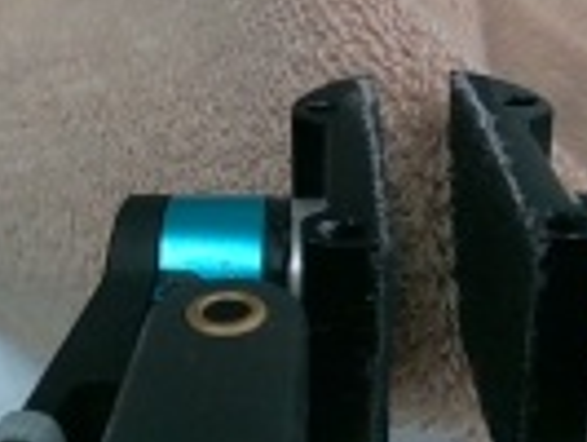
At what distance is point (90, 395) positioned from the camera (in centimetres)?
7.5

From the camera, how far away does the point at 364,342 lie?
85mm

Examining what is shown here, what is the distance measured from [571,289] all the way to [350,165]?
0.081 ft

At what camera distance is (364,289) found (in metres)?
0.084

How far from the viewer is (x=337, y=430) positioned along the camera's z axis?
87 mm

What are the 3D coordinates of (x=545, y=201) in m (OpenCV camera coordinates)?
(0.023, -0.002, 0.086)

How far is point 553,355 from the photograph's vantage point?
3.32 inches

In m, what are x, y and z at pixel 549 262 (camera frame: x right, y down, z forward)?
(0.022, 0.003, 0.081)

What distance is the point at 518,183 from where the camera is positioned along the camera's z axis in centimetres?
8.9

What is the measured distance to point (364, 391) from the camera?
8.6 centimetres

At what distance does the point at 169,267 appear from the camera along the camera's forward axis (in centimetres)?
8.6

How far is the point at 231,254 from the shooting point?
86mm

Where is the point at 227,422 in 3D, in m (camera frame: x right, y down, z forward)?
(-0.004, 0.013, 0.062)
